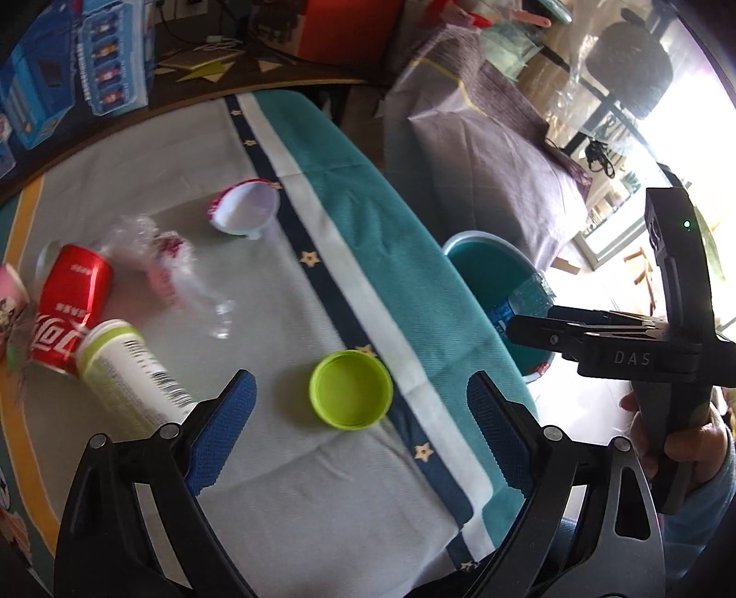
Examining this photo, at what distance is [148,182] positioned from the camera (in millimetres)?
223

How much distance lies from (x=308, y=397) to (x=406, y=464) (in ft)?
0.290

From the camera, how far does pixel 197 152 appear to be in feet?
0.838

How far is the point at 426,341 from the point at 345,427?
0.099 meters

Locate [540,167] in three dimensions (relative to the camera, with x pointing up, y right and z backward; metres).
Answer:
(0.288, 0.394, -0.478)

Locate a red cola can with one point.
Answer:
[69, 312]

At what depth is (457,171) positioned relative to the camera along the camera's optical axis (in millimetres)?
445

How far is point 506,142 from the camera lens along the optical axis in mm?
473

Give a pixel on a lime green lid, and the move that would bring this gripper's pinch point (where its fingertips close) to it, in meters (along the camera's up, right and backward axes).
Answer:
(351, 389), offset (-0.030, -0.006, -0.064)

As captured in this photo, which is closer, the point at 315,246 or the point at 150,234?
the point at 150,234

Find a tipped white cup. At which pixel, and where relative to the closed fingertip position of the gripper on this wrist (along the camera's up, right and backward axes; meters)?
(245, 206), offset (0.118, -0.103, -0.101)

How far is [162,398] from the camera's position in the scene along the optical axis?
0.120 metres

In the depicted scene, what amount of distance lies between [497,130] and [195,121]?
57.9 cm

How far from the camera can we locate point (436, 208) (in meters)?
0.513

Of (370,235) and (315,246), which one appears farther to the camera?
(370,235)

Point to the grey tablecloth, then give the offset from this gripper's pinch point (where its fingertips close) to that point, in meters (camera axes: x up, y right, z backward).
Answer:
(300,497), offset (-0.099, -0.040, -0.022)

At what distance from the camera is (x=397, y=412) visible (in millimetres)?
198

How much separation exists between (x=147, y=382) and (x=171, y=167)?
0.244 meters

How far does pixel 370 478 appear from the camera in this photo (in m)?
0.171

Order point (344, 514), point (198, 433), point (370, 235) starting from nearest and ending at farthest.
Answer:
1. point (198, 433)
2. point (344, 514)
3. point (370, 235)

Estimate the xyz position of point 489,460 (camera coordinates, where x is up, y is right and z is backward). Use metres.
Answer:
(-0.140, 0.112, -0.197)
